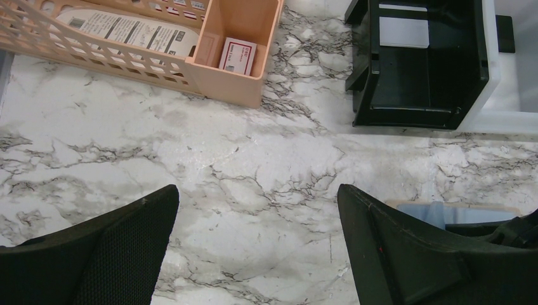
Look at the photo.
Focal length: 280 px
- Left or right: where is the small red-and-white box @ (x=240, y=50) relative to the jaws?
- Confirmed: left.
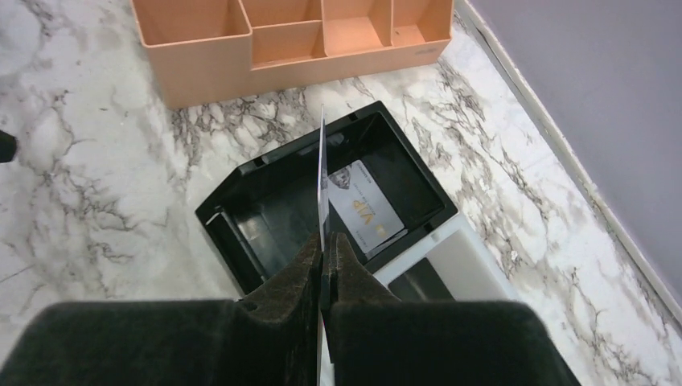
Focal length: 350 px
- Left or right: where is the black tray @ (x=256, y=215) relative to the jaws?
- Confirmed: left.
